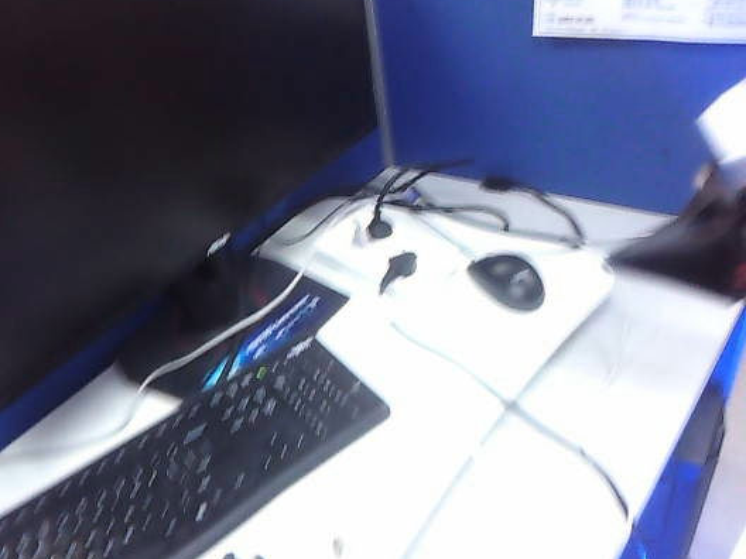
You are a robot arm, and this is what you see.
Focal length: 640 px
Kindly provide the distance between the mouse at x=506, y=281 and the keyboard at x=153, y=489.
Answer: 440 millimeters
Width of the mouse greater than 40 millimeters?
Answer: yep
What's the camera depth reading for the mouse?
Answer: 729 millimeters
What is the length of the mouse at its widest or tallest, whichever is longer?
Answer: 85 millimeters
